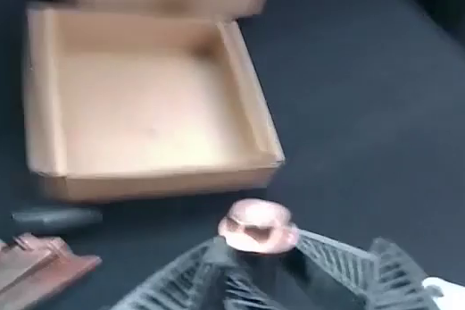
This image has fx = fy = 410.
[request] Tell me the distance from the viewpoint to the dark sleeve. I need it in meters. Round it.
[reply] 0.25 m.
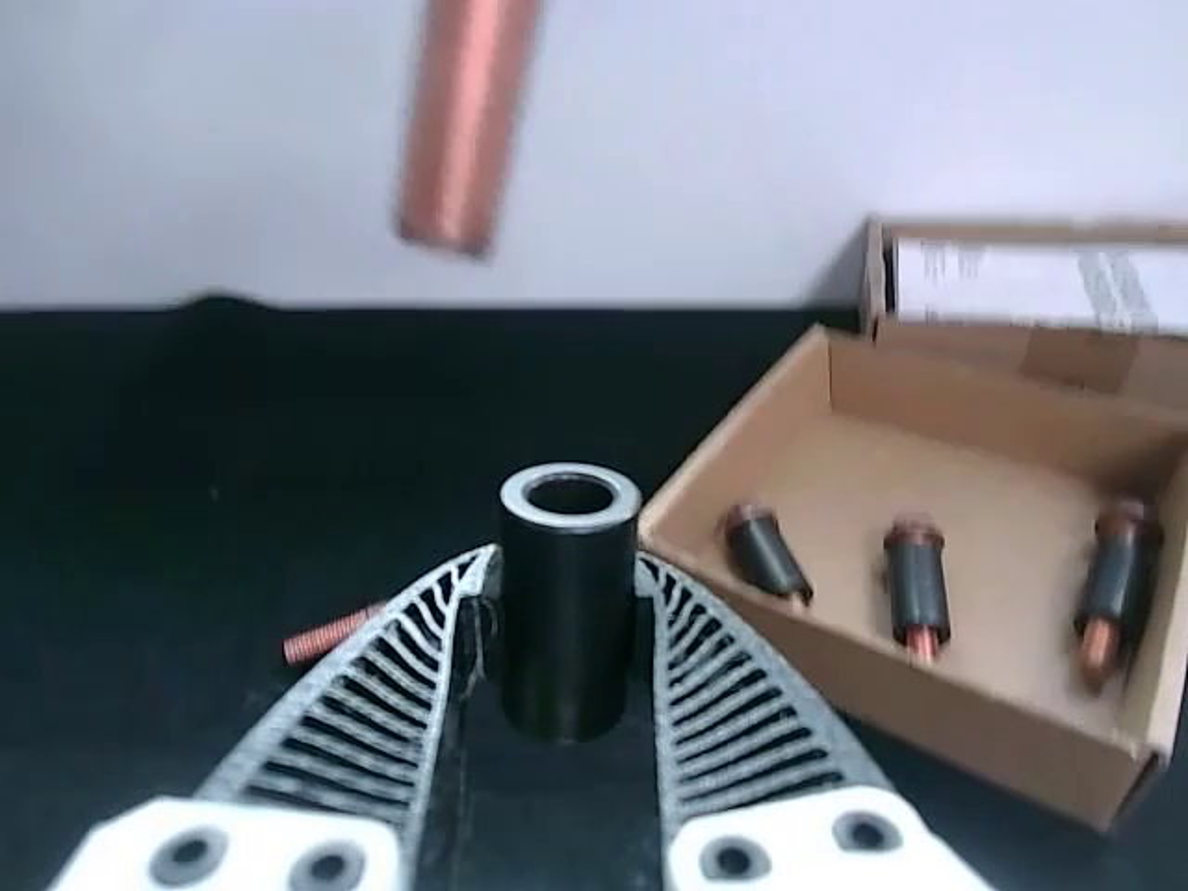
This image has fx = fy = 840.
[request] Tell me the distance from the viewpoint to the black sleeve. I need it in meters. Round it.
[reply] 0.12 m.
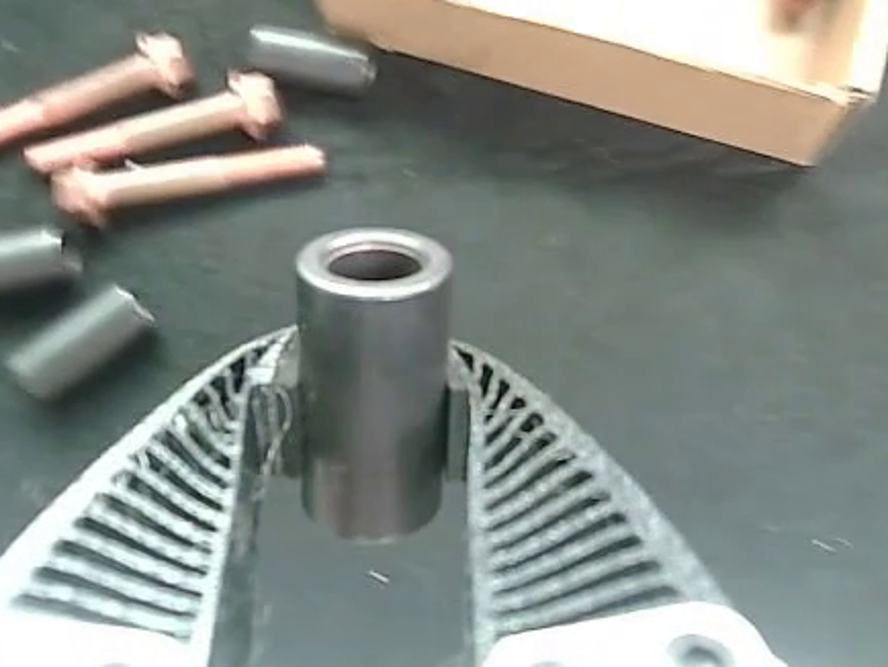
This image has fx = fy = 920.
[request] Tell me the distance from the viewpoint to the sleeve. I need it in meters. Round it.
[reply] 0.11 m.
